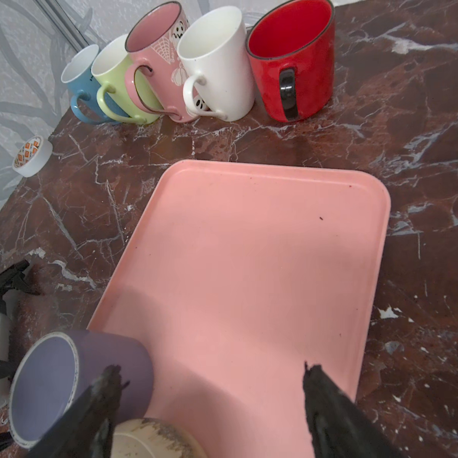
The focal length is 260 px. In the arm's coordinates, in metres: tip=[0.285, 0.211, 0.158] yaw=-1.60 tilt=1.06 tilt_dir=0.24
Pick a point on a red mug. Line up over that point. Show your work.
Red mug: at (291, 39)
Where the gripper would land: (282, 386)
Gap right in the image ~ 0.071 m
Gap up in the image ~ 0.333 m
Image right, in the arm's axes = (cos(yaw), sin(yaw)) = (cos(-1.60), sin(-1.60)) = (-0.029, -1.000)
Image up, in the arm's axes = (-sin(yaw), cos(yaw)) = (1.000, -0.029)
Move = gap right * image right + gap up * image up = 0.071 * (-0.029, -1.000) + 0.333 * (1.000, -0.029) = (0.331, -0.081) m
Goal = tip + move = (0.285, 0.211) + (0.331, -0.081) = (0.616, 0.130) m
Length of the move = sqrt(0.331**2 + (-0.081)**2) = 0.341 m
Lined up to begin with (within 0.02 m)? 0.341 >= 0.02, so no
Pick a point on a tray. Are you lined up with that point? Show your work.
Tray: at (242, 287)
Where the gripper would land: (282, 386)
Gap right in the image ~ -0.027 m
Gap up in the image ~ 0.081 m
Image right, in the arm's axes = (cos(yaw), sin(yaw)) = (cos(-1.60), sin(-1.60)) = (-0.029, -1.000)
Image up, in the arm's axes = (-sin(yaw), cos(yaw)) = (1.000, -0.029)
Move = gap right * image right + gap up * image up = -0.027 * (-0.029, -1.000) + 0.081 * (1.000, -0.029) = (0.082, 0.025) m
Goal = tip + move = (0.285, 0.211) + (0.082, 0.025) = (0.367, 0.236) m
Length of the move = sqrt(0.082**2 + 0.025**2) = 0.086 m
Lined up (within 0.02 m)? 0.086 >= 0.02, so no
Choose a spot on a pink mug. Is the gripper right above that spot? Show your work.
Pink mug: at (161, 61)
Where the gripper would land: (282, 386)
Gap right in the image ~ -0.082 m
Gap up in the image ~ 0.333 m
Image right, in the arm's axes = (cos(yaw), sin(yaw)) = (cos(-1.60), sin(-1.60)) = (-0.029, -1.000)
Image up, in the arm's axes = (-sin(yaw), cos(yaw)) = (1.000, -0.029)
Move = gap right * image right + gap up * image up = -0.082 * (-0.029, -1.000) + 0.333 * (1.000, -0.029) = (0.335, 0.072) m
Goal = tip + move = (0.285, 0.211) + (0.335, 0.072) = (0.620, 0.283) m
Length of the move = sqrt(0.335**2 + 0.072**2) = 0.343 m
Lined up (within 0.02 m)? 0.343 >= 0.02, so no
